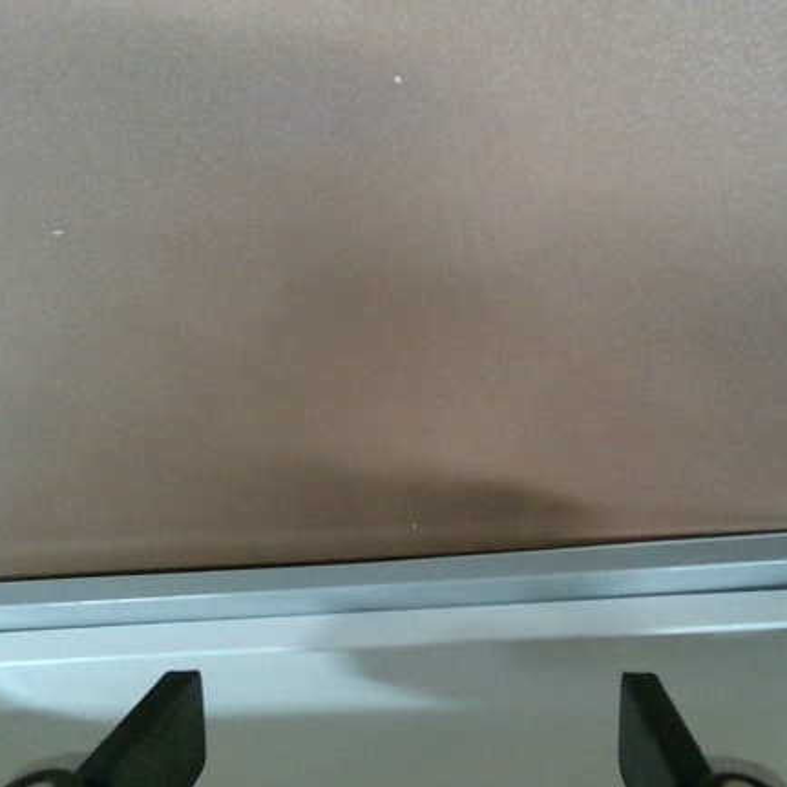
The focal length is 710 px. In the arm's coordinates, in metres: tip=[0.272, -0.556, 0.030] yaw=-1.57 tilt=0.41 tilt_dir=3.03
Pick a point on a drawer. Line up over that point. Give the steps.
Drawer: at (415, 594)
Going straight down, the gripper lands at: (417, 667)
Error right in the picture ≈ 0.000 m
Error up in the picture ≈ 0.015 m
Picture right, in the arm's axes = (cos(yaw), sin(yaw)) = (cos(-1.57), sin(-1.57)) = (0.001, -1.000)
Picture up, in the arm's axes = (-sin(yaw), cos(yaw)) = (1.000, 0.001)
Move = error right * picture right + error up * picture up = 0.000 * (0.001, -1.000) + 0.015 * (1.000, 0.001) = (0.015, 0.000) m
Target = tip + move = (0.272, -0.556) + (0.015, 0.000) = (0.287, -0.556) m
Distance to move = sqrt(0.015^2 + 0.000^2) = 0.015 m
Lined up before moving (within 0.02 m)? 0.015 < 0.02, so yes
